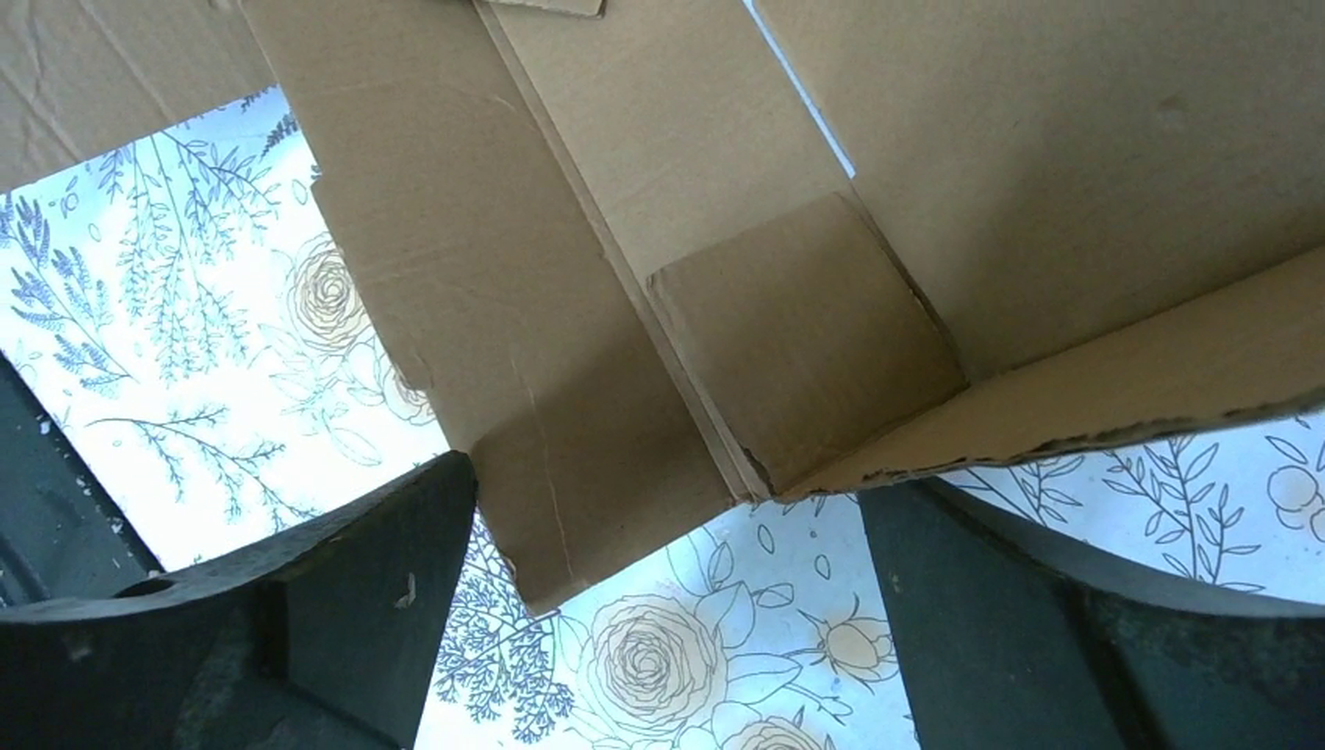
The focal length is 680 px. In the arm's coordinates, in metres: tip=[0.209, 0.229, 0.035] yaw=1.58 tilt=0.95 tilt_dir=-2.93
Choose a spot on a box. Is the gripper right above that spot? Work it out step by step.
Box: at (733, 358)
Where the gripper would land: (684, 461)
Offset right in the image ~ 0.014 m
Offset up in the image ~ 0.024 m
Image right, in the arm's axes = (cos(yaw), sin(yaw)) = (cos(1.58), sin(1.58)) = (-0.009, 1.000)
Image up, in the arm's axes = (-sin(yaw), cos(yaw)) = (-1.000, -0.009)
Move = offset right * image right + offset up * image up = 0.014 * (-0.009, 1.000) + 0.024 * (-1.000, -0.009) = (-0.024, 0.014) m
Goal = tip + move = (0.209, 0.229) + (-0.024, 0.014) = (0.185, 0.243) m
Distance to move = sqrt((-0.024)**2 + 0.014**2) = 0.028 m
Lined up (within 0.02 m)? 0.028 >= 0.02, so no
